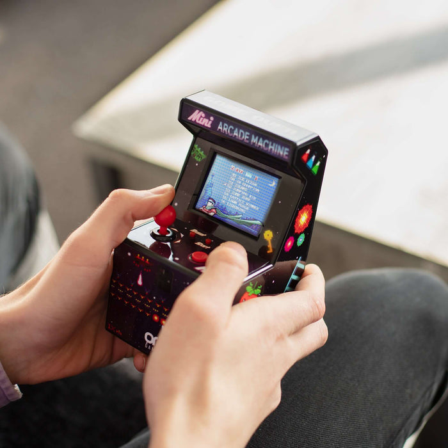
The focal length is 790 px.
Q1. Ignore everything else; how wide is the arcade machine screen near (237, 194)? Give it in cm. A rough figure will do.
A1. 4 centimeters

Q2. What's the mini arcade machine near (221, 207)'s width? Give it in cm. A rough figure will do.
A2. 9 centimeters

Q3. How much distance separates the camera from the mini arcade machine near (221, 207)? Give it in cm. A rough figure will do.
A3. 48 centimeters

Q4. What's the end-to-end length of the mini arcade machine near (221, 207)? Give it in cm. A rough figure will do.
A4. 16 centimeters

